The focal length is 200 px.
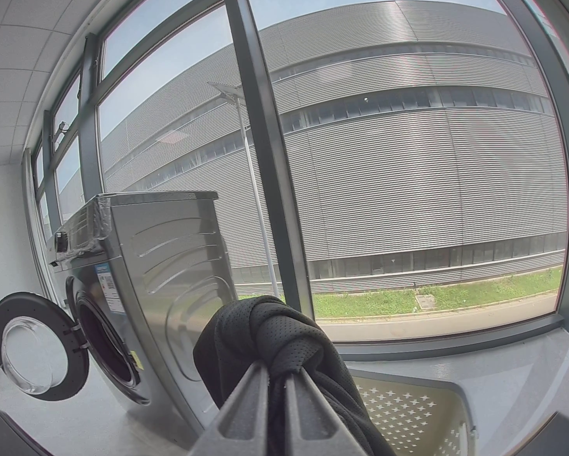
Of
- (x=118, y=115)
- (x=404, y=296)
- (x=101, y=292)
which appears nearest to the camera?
(x=101, y=292)

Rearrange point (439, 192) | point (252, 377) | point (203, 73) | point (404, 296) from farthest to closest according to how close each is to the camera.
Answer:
point (203, 73)
point (404, 296)
point (439, 192)
point (252, 377)

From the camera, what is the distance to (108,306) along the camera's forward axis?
31.7 centimetres

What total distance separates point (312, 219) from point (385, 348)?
68.7cm

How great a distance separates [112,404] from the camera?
1.832 ft

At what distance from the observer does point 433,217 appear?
67.1 cm

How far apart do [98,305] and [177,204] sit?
322 mm

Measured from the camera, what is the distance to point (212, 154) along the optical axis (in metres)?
0.91

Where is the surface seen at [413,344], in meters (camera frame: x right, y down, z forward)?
(0.614, 0.519, 0.755)

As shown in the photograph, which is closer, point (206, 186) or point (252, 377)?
point (252, 377)

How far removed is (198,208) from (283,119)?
0.50 m

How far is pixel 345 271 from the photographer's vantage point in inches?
32.08

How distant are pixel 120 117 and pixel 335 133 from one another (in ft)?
4.96

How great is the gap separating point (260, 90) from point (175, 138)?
22.63 inches

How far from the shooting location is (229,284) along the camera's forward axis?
25.08 inches

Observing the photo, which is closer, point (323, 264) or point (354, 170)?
point (354, 170)

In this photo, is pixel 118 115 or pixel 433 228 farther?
pixel 118 115

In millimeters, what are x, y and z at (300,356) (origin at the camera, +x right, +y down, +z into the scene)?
(7, 51, 72)

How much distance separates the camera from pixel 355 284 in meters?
0.81

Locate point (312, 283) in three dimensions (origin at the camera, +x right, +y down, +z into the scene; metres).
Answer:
(0.126, 0.244, 0.868)

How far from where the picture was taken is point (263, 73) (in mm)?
730

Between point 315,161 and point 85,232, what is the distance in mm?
739

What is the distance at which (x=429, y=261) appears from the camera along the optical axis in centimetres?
70.6
